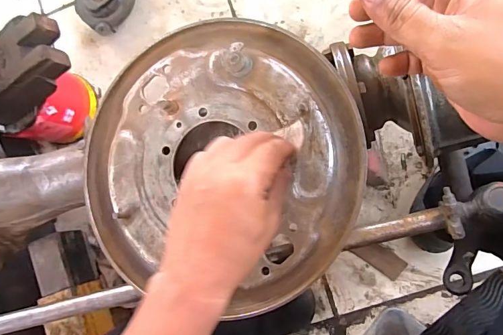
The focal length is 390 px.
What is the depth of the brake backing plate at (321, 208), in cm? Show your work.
Opposite edges: (231, 18), (231, 320)
True span ≈ 31.5 cm
Apparent span = 320 - 18 = 302 px
Depth = focal length · true span / apparent span = 390 · 31.5 / 302 = 40.7 cm
